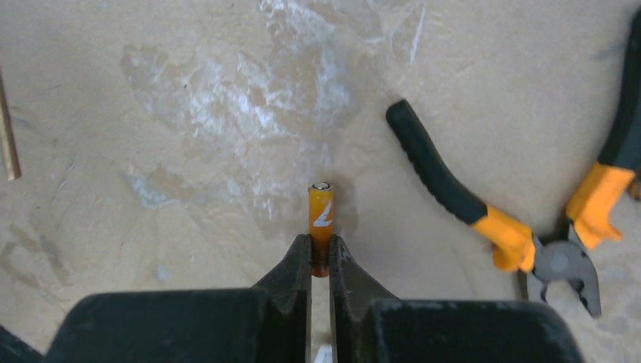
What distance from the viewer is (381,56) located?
0.426 feet

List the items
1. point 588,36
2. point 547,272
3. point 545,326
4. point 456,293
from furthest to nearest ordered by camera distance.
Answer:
point 456,293 > point 547,272 > point 588,36 > point 545,326

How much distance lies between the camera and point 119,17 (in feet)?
0.428

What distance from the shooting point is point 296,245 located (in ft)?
0.403

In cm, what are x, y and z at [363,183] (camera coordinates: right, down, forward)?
(1.7, -0.1, 14.9)

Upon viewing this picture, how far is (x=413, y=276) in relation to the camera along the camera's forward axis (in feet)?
0.542

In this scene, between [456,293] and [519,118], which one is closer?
[519,118]

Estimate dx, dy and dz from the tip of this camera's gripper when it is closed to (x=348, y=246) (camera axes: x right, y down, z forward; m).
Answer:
(0.013, 0.003, 0.013)

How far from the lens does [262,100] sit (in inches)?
5.46

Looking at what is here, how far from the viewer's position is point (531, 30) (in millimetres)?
123

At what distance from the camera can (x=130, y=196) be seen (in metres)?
0.159

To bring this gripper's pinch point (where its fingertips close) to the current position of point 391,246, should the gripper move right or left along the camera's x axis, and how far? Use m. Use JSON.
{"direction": "right", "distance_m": 0.033}

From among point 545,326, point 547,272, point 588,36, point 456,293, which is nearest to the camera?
point 545,326

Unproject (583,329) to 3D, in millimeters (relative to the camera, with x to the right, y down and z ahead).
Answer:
(135, 75, 171)

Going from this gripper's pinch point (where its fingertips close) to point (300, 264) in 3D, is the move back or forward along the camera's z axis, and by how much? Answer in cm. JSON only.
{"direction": "back", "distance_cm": 4.5}

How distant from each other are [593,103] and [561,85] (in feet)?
0.052

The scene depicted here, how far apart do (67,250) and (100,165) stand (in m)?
0.057

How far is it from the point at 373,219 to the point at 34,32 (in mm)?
164

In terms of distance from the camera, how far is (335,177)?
149 millimetres

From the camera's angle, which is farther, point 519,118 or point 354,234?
point 354,234

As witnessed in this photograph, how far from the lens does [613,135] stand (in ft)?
0.428

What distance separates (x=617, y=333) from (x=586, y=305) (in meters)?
0.039

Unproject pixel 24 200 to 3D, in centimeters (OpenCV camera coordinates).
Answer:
(-15.2, 0.7, 16.3)

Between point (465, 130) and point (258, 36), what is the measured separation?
0.306 feet

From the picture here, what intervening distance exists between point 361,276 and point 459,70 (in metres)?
0.091

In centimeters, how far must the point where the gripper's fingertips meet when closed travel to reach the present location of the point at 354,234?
1.9

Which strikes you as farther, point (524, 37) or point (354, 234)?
point (354, 234)
